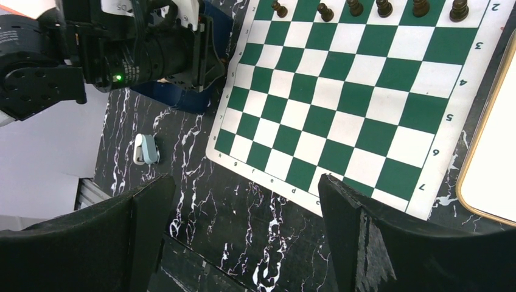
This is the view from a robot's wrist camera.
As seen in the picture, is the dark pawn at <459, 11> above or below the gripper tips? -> above
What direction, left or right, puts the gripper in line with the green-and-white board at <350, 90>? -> right
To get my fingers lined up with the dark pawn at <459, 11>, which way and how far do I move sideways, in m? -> right: 0.207 metres
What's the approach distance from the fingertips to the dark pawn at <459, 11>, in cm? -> 18.2 centimetres
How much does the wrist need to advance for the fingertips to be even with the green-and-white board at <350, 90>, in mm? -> 178 millimetres
